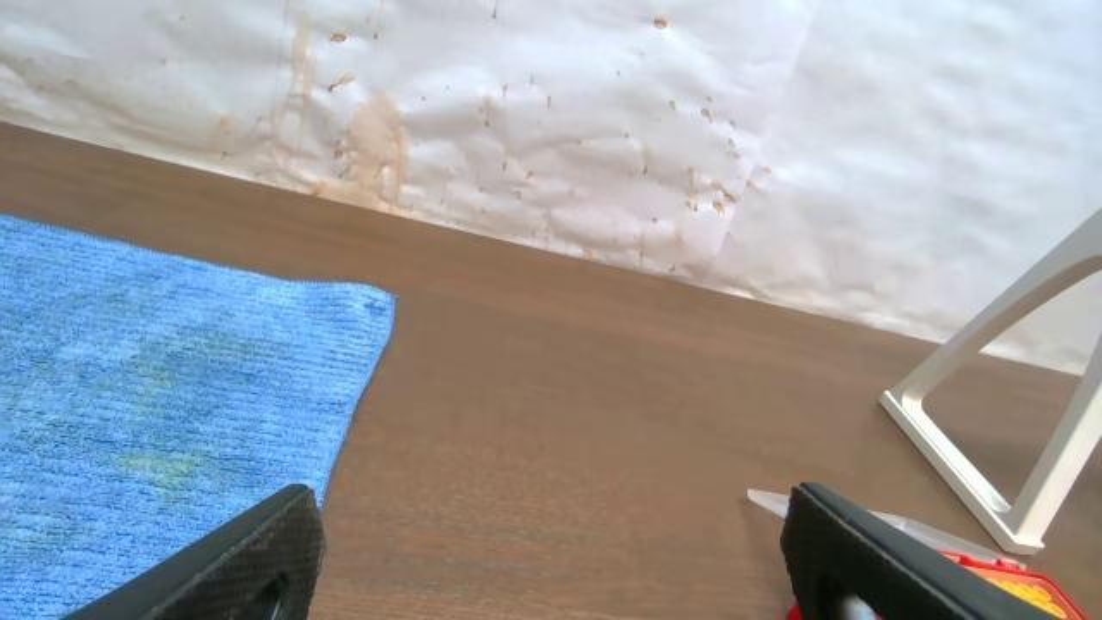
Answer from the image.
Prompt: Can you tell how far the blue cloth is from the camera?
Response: 29.8cm.

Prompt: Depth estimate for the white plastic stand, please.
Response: 38.7cm.

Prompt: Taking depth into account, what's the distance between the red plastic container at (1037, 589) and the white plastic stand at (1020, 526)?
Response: 14.4cm.

